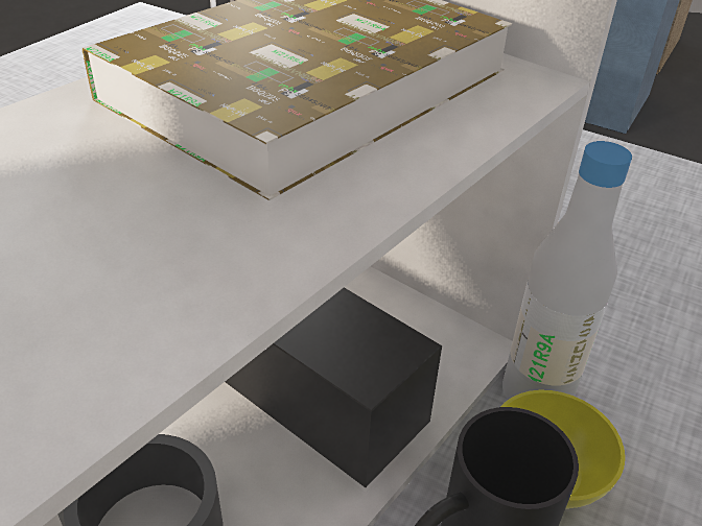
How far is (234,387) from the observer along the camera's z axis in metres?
0.58

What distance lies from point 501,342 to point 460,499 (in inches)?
9.47

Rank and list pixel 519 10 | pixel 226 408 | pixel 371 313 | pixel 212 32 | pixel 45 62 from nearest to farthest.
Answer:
pixel 212 32 → pixel 519 10 → pixel 371 313 → pixel 226 408 → pixel 45 62

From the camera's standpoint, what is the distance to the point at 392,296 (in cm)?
67.1

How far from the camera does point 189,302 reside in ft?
0.95

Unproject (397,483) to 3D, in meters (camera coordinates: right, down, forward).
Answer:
(0.034, 0.160, 0.515)

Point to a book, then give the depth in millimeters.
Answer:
(293, 79), 379 millimeters

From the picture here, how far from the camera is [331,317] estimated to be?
1.712ft

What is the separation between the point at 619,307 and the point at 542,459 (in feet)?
0.93

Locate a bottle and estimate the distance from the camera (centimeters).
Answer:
(569,281), 48.8 centimeters

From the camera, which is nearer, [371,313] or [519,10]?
[519,10]

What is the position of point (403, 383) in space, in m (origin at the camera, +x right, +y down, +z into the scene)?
(0.035, 0.081, 0.479)

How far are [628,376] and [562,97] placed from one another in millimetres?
285

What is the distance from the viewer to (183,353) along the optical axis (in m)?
0.27

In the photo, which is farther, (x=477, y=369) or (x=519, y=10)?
(x=477, y=369)

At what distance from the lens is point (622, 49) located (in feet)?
8.24

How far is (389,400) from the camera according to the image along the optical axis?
1.547 feet

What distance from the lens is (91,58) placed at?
0.40 metres

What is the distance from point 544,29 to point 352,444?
0.31m
